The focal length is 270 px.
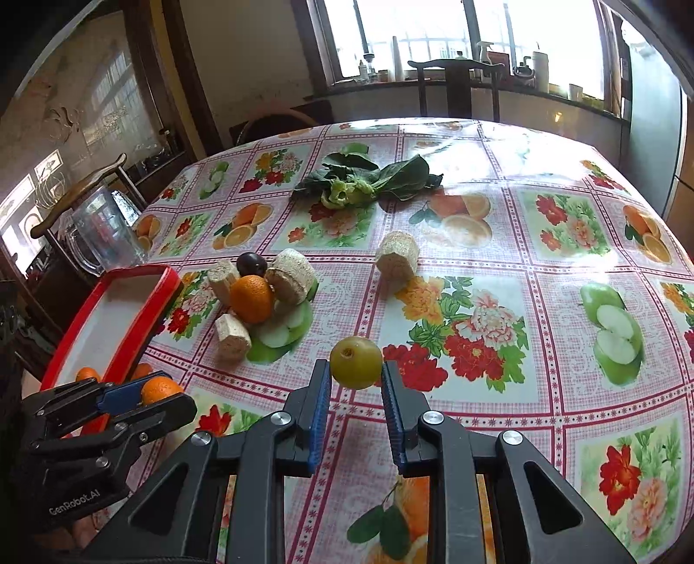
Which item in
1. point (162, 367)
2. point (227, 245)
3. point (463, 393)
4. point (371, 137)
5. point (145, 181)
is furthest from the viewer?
point (145, 181)

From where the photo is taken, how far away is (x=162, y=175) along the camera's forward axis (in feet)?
3.556

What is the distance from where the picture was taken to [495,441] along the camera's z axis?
0.067 meters

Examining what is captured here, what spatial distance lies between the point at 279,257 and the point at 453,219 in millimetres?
158

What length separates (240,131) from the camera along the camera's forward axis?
147.5 cm

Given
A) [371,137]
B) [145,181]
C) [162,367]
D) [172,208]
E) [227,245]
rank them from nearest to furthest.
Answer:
1. [162,367]
2. [227,245]
3. [371,137]
4. [172,208]
5. [145,181]

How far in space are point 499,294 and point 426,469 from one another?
14.1cm

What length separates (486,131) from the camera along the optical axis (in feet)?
1.015

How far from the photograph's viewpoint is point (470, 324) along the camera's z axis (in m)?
0.158

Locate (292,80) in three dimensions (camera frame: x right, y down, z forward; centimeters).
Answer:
(-36.6, -130.9, 117.7)

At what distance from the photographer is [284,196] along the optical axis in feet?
1.055

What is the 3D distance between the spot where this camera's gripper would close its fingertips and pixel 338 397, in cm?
2.6

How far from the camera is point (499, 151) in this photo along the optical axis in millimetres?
276

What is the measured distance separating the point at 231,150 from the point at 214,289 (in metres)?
0.370

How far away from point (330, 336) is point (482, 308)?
104 millimetres

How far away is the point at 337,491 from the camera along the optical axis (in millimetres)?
107

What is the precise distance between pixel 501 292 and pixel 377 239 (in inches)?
4.54

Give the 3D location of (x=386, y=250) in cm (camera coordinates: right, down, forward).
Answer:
(2.3, -3.4, 18.5)

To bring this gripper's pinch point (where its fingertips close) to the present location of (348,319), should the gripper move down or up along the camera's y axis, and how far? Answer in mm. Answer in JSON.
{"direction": "up", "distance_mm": 22}

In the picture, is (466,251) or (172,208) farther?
(172,208)

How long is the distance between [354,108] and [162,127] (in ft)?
3.916

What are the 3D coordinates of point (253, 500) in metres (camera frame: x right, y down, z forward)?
(-0.023, 0.046, 0.045)

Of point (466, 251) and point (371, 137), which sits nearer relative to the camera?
point (466, 251)

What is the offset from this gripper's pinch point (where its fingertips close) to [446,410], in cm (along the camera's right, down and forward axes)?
(4.8, 2.2, -0.3)

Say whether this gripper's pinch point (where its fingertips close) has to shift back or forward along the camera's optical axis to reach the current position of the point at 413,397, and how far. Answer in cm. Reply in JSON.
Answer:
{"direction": "back", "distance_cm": 3.8}

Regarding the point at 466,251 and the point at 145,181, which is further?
the point at 145,181

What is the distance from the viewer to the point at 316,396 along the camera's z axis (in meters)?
0.092
